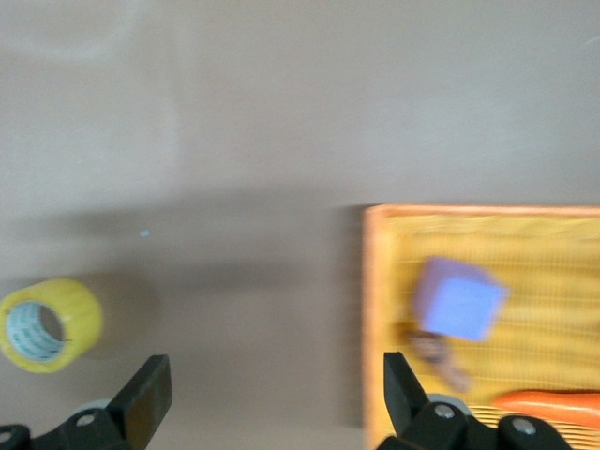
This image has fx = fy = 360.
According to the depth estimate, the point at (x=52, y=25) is 16.8in from the camera.
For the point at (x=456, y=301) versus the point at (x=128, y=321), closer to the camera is the point at (x=456, y=301).
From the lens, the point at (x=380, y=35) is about 15.4in away.
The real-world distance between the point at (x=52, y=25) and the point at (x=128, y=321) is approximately 14.7in.
